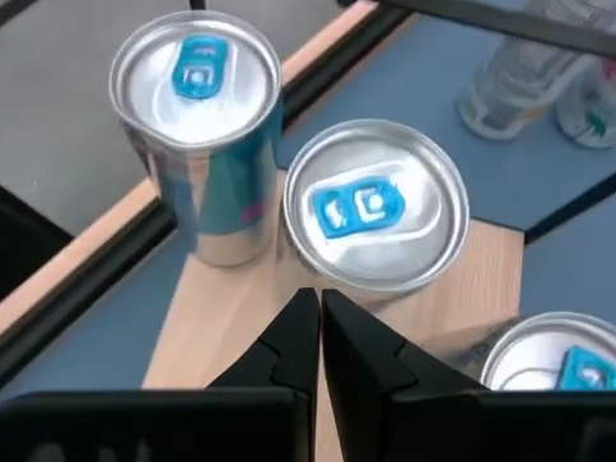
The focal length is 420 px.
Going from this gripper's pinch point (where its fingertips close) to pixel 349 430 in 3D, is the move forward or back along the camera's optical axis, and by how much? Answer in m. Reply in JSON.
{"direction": "back", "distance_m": 0.032}

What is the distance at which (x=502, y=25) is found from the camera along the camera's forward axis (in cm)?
15.0

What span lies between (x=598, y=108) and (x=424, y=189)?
271 millimetres

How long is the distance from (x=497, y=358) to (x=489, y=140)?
0.276 meters

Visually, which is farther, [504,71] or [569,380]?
[504,71]

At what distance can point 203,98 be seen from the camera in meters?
0.125

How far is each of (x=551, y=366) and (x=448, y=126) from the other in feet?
0.886

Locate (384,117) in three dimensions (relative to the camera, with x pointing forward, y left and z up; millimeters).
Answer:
(343, -61, 92)

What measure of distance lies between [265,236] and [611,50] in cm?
15.7

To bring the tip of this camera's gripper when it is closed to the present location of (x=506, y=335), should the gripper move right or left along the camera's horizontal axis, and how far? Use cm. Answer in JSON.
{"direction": "right", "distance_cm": 4.9}

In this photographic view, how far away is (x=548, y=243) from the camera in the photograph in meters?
0.317

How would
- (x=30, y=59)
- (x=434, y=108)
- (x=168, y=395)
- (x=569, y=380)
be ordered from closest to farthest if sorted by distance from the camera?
(x=168, y=395) < (x=569, y=380) < (x=434, y=108) < (x=30, y=59)

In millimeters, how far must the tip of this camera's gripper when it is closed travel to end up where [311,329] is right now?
30

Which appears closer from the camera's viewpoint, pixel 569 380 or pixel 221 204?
pixel 569 380

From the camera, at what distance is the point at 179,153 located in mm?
128

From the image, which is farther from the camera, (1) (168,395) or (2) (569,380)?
(2) (569,380)

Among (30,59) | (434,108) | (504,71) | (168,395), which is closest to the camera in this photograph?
(168,395)

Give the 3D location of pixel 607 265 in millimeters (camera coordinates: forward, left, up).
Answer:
(315, -217, -25)

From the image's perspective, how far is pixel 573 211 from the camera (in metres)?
0.230

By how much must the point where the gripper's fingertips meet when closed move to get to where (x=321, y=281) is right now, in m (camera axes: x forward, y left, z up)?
(0.013, -0.001, 0.005)

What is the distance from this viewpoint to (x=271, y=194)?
0.182 meters

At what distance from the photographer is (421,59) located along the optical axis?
0.371 metres

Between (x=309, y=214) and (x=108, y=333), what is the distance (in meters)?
0.202

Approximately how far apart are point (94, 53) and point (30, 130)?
0.350 meters

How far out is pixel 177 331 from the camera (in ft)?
0.730

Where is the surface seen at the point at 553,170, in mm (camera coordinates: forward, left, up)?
(341, -194, 48)

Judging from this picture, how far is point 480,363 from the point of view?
11.0cm
